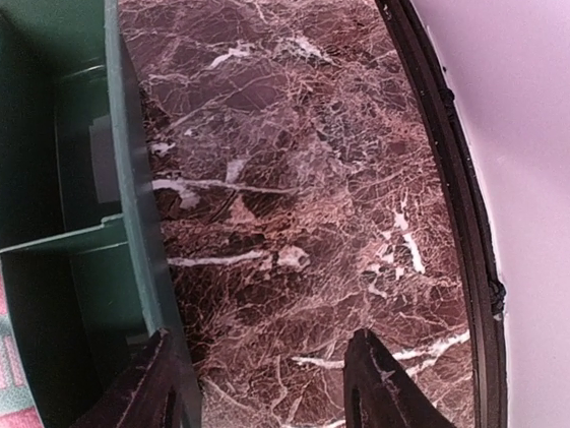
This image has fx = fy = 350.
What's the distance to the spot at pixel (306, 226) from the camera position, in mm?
about 188 millimeters

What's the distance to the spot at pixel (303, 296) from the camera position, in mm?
about 183 millimeters

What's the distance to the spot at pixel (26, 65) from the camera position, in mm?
about 133 millimeters

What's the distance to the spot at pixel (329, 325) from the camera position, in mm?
about 184 millimeters

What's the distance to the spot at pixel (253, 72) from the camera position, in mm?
about 195 millimeters

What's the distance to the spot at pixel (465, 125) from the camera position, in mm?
about 264 millimeters

